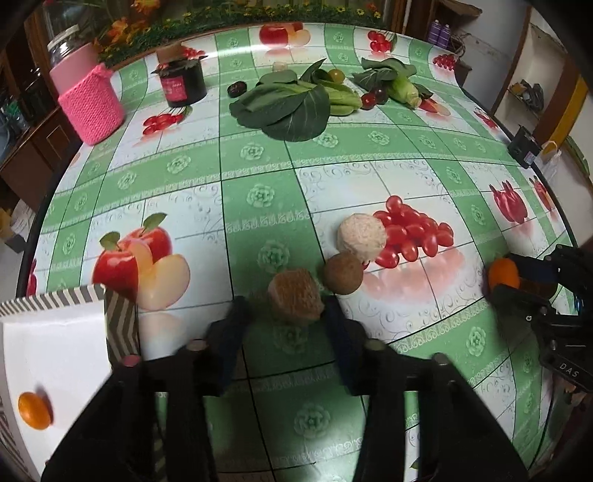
Ranking the brown kiwi at 342,273 and the corn-like vegetable at 406,91 by depth, the farther comes out as the corn-like vegetable.
Between the brown rough chunk at 295,302 and the dark jar at 184,83, the one closer to the camera is the brown rough chunk.
Measured in 3D, the distance from the corn-like vegetable at 406,91 to the dark jar at 184,83 is 28.7 centimeters.
The brown rough chunk at 295,302 and the green fruit at 336,75 are 30.7 centimeters apart.
